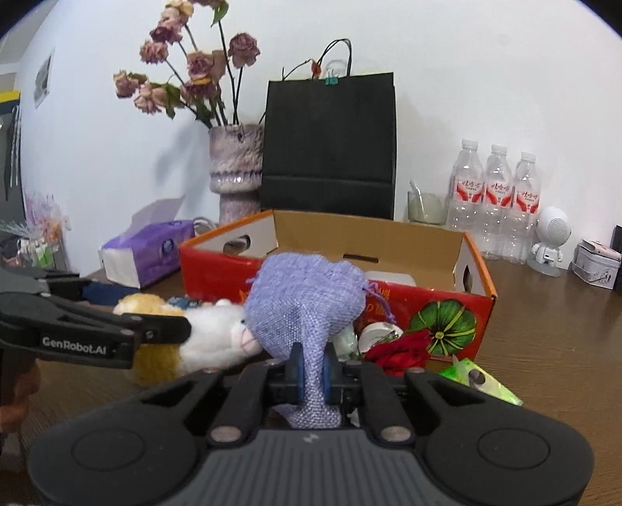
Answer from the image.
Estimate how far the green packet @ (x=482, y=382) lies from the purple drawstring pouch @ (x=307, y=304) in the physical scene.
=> 14.7 cm.
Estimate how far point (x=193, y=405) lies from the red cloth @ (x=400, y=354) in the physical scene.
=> 16.2 cm.
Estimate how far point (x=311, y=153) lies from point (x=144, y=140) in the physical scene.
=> 66.6 cm.
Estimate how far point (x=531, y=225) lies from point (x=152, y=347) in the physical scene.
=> 63.0 cm.
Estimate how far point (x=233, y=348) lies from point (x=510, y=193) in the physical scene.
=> 54.4 cm.
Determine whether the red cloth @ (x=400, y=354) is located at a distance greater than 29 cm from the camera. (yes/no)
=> No.
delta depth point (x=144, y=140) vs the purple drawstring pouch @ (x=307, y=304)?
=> 62.7 cm.
